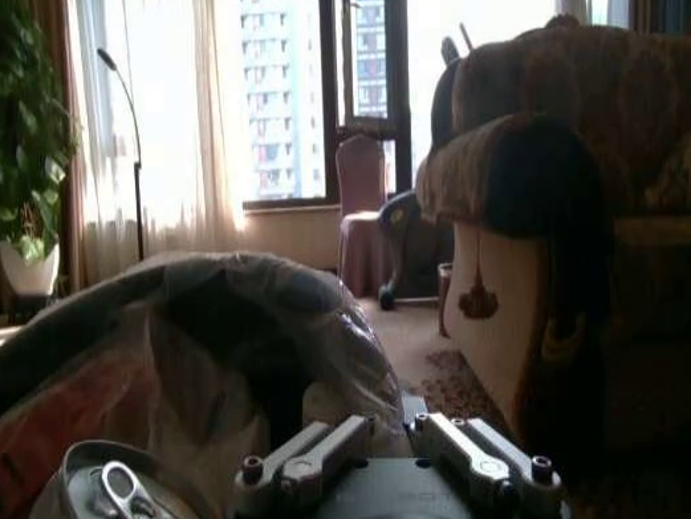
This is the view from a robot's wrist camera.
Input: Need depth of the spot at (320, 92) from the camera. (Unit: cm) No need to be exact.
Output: About 364cm.
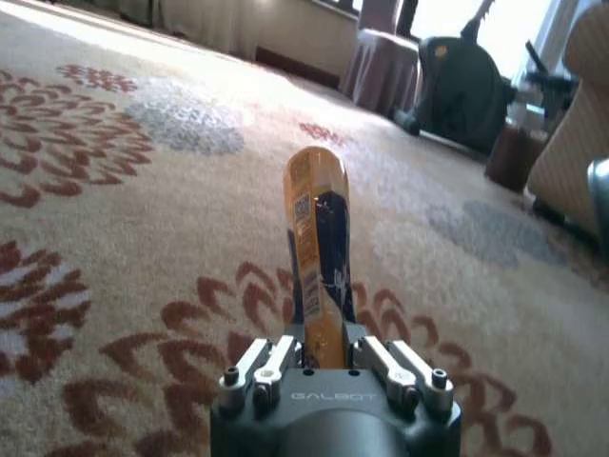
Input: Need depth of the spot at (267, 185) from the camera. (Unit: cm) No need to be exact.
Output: About 73cm.
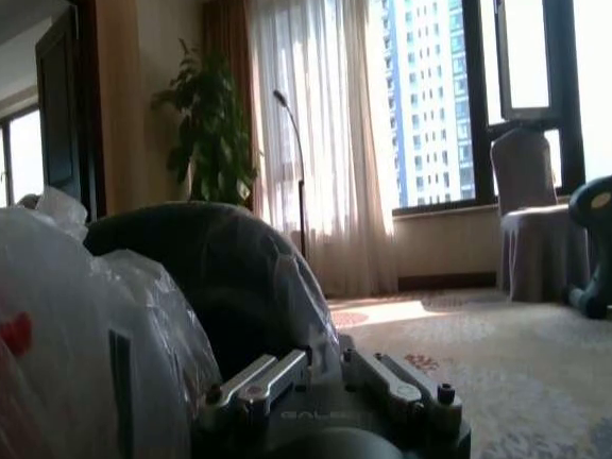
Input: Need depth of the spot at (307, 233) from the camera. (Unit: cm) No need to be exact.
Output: About 319cm.
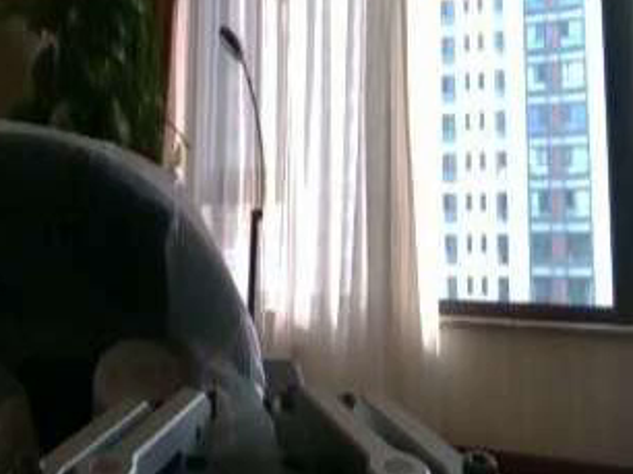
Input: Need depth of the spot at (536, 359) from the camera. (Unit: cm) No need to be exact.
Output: About 287cm.
